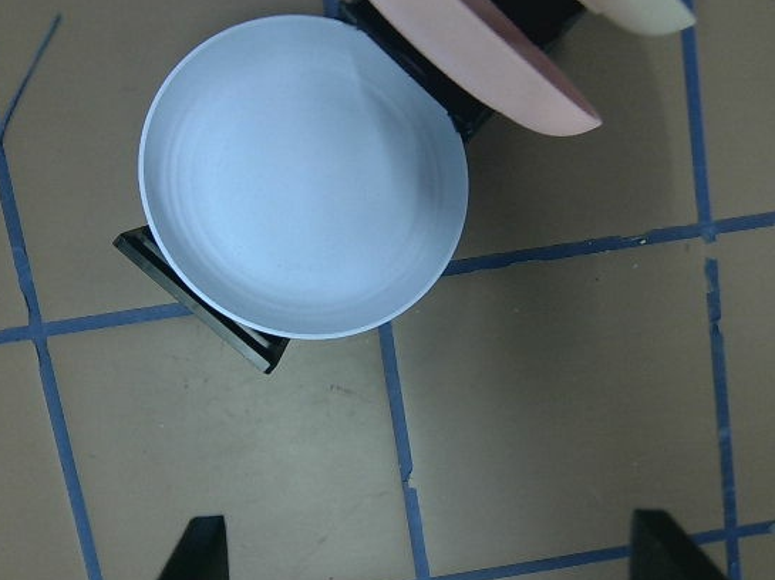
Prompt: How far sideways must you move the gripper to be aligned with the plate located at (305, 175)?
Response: Left 6.0 cm.

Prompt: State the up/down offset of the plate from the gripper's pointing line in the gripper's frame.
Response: Up 10.4 cm.

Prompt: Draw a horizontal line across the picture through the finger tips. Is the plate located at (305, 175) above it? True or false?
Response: True.

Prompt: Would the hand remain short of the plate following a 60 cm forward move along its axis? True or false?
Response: False.

